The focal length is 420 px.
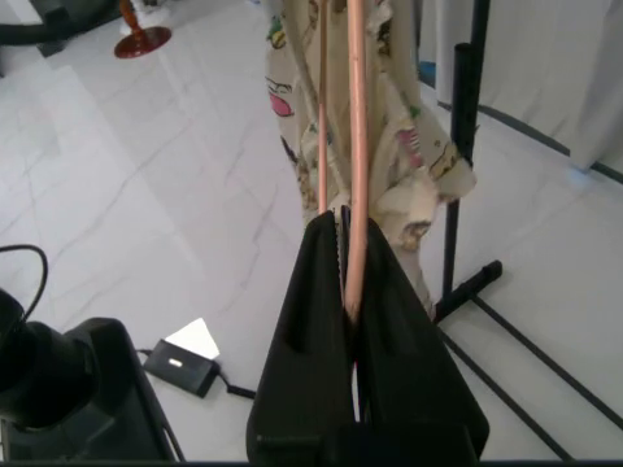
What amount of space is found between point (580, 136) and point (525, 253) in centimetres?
42.3

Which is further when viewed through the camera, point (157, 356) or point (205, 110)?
point (205, 110)

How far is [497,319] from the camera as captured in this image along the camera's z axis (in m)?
1.103

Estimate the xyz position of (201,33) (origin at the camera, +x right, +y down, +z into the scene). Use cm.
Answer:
(-70.7, -129.0, 266.0)

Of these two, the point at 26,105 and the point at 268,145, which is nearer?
the point at 268,145

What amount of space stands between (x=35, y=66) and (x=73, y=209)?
1.828 meters

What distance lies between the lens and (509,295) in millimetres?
1154

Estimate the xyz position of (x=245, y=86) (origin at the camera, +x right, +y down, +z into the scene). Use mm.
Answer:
(-337, -753, 2129)

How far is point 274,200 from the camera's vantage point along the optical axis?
1.573 metres

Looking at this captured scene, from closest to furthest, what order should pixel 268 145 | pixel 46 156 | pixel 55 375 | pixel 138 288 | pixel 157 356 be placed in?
pixel 55 375 < pixel 157 356 < pixel 138 288 < pixel 268 145 < pixel 46 156

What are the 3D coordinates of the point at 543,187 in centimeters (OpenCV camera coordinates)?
(74.8, -14.9, 135.7)

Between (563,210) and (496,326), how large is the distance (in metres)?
0.463

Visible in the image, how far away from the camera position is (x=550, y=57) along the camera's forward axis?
4.302ft

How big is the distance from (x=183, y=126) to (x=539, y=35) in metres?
1.508

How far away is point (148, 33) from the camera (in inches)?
111.81

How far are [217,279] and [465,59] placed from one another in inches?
40.14

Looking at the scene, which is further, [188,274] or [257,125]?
[257,125]

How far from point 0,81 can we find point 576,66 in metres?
3.446

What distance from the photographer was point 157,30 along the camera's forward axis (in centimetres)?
284.0

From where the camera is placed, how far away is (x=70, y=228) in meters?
1.676

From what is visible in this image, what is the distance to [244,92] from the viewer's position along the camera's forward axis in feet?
6.876

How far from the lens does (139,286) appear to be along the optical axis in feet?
4.671

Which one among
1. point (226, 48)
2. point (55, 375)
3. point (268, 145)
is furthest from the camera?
point (226, 48)
